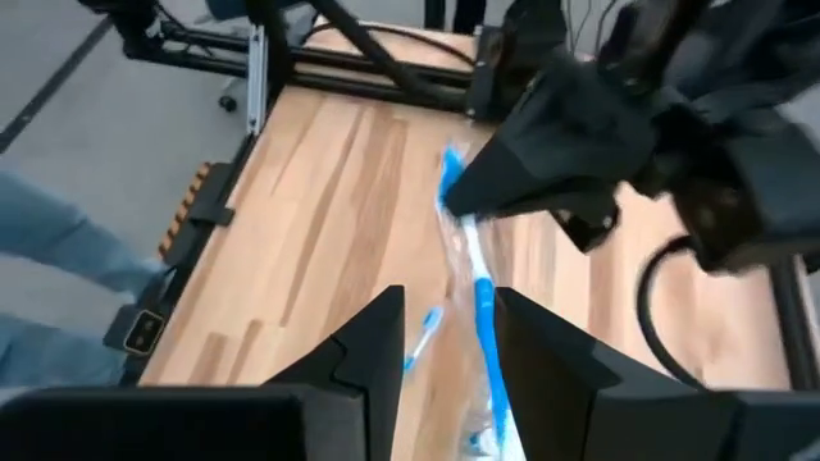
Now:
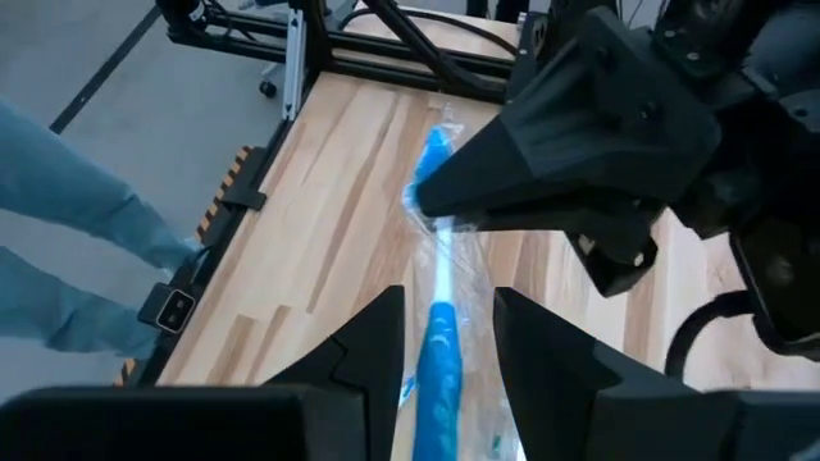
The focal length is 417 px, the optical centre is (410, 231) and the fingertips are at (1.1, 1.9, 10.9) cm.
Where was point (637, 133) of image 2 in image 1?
[599, 136]
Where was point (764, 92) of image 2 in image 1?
[679, 102]
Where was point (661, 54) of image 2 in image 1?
[608, 82]
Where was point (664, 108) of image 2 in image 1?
[616, 120]
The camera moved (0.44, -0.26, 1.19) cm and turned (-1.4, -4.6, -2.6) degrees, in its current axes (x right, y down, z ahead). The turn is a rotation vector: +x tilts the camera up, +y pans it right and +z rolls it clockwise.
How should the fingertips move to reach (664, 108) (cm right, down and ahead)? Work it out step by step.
Match in image 1: (616, 120)
Lens distortion: small
Without the rotation = (616, 120) rotated by (1.4, 4.6, 2.6) degrees = (666, 114)
Disparity in y = 114 - 108 = 6 px, too small to triangulate
Estimated depth ≈ 11.6 cm
Right of the camera = (x - centre x) * depth / focal length = (664 - 410) * 11.6 / 417 = 7.1 cm
Down from the camera = (y - centre y) * depth / focal length = (108 - 231) * 11.6 / 417 = -3.4 cm
From the fingertips = (right, down, depth) - fingertips = (7.1, -3.4, 11.6) - (1.1, 1.9, 10.9) = (6.0, -5.3, 0.7) cm
Between the fingers? no
